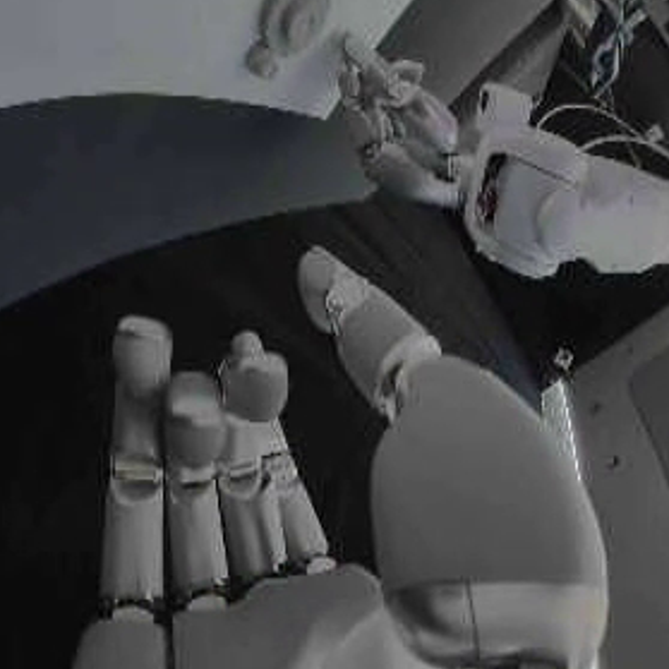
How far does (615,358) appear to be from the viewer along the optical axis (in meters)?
3.501

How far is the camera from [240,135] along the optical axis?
29.8 cm

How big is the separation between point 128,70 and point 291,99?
181mm

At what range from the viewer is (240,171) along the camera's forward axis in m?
0.349

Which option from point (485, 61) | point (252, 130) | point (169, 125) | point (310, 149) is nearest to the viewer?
point (169, 125)

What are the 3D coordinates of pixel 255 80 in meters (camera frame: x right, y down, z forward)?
(-0.067, -0.176, 0.245)

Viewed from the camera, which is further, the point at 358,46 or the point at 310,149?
the point at 310,149

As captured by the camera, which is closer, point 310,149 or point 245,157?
point 245,157

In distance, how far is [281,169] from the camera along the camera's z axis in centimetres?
41.8

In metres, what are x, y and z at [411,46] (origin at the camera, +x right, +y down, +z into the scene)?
(0.101, -0.312, 0.370)

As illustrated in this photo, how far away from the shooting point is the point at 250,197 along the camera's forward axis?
0.412 meters

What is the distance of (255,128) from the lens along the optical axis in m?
0.305

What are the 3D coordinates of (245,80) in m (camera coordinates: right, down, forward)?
(-0.073, -0.171, 0.236)

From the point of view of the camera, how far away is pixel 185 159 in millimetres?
263

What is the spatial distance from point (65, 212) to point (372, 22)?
12.35 inches

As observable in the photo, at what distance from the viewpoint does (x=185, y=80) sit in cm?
19.2

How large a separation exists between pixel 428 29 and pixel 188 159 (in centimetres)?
33.5

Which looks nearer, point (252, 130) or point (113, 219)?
point (113, 219)

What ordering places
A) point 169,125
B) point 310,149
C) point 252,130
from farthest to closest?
point 310,149 > point 252,130 > point 169,125

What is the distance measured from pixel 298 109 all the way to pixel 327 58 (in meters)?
0.055

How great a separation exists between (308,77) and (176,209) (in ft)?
0.561

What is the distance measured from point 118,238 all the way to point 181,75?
0.461 feet

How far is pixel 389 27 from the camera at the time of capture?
0.303 metres
